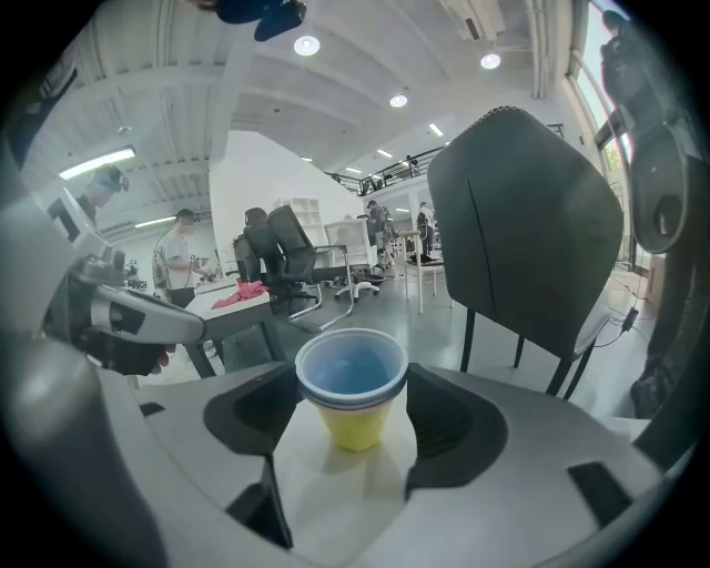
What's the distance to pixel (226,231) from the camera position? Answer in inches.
About 86.6 inches from the camera.
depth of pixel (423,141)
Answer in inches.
Its depth is about 188.5 inches.
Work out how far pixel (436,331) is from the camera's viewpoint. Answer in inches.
It's about 41.2 inches away.
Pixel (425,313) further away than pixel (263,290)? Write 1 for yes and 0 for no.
1
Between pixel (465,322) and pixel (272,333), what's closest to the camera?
Closer: pixel (272,333)
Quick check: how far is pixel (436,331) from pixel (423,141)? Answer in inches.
I'd say 272.0 inches.
